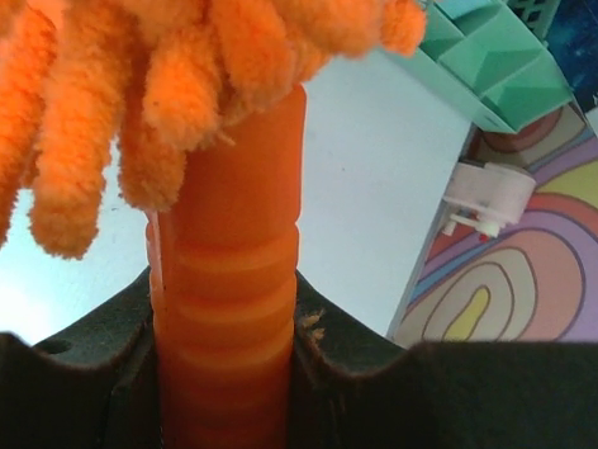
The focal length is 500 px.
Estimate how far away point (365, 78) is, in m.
0.53
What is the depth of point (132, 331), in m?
0.08
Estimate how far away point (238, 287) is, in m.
0.08
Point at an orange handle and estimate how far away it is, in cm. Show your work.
Position in the image: (223, 250)
Edges: (152, 288), (294, 295)
Apparent size = sqrt((294 - 152)^2 + (295 - 288)^2) = 142 px
Physical size ≈ 2.4 cm
Depth = focal length * physical size / apparent size = 500 * 2.4 / 142 = 8.5 cm
